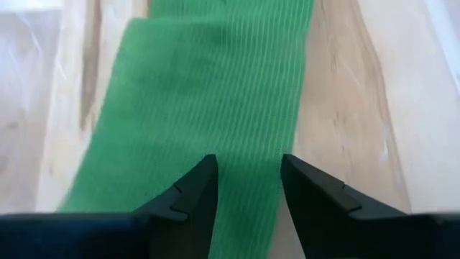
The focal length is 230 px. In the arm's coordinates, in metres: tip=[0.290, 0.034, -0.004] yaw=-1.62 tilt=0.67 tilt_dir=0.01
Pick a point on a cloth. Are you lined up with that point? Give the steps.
Cloth: at (206, 81)
Going straight down, the gripper lands at: (251, 169)
Offset right in the image ≈ -0.022 m
Offset up in the image ≈ 0.047 m
Image right, in the arm's axes = (cos(yaw), sin(yaw)) = (cos(-1.62), sin(-1.62)) = (-0.049, -0.999)
Image up, in the arm's axes = (-sin(yaw), cos(yaw)) = (0.999, -0.049)
Move = offset right · image right + offset up · image up = -0.022 · (-0.049, -0.999) + 0.047 · (0.999, -0.049) = (0.048, 0.020) m
Target = tip + move = (0.290, 0.034) + (0.048, 0.020) = (0.338, 0.054) m
Distance to move = √(0.048² + 0.020²) = 0.052 m
Lined up (within 0.02 m)? 0.052 ≥ 0.02, so no
